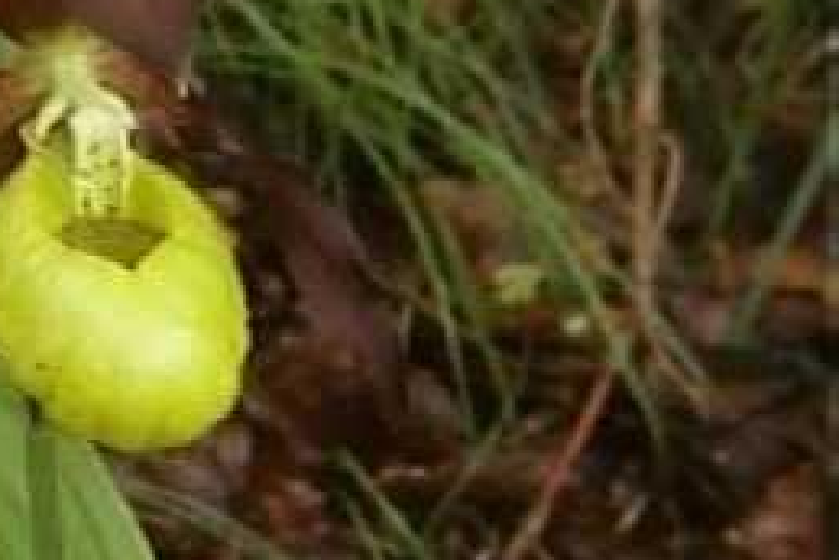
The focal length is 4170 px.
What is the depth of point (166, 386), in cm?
41.0
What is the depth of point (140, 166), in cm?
42.8
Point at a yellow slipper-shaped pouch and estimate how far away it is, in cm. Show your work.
Location: (111, 305)
Edges: (4, 179), (218, 419)
Size in the image = √((218 − 4)² + (419 − 179)²) = 322 px
Actual size ≈ 3.2 cm
Distance from the camera = focal length × actual size / size in the image = 4170 × 3.2 / 322 = 41.4 cm
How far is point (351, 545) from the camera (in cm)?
69.4
